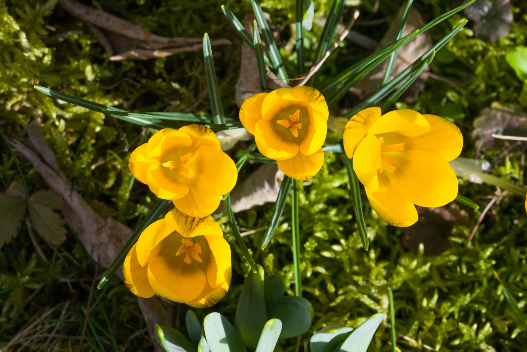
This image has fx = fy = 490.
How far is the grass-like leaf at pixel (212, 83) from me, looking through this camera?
Roughly 19.9 centimetres.
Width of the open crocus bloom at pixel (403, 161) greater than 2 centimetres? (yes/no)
Yes.
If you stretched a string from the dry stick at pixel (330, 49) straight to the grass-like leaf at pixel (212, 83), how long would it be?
Roughly 5.3 centimetres.
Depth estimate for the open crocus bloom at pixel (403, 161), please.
Roughly 19.9 centimetres.
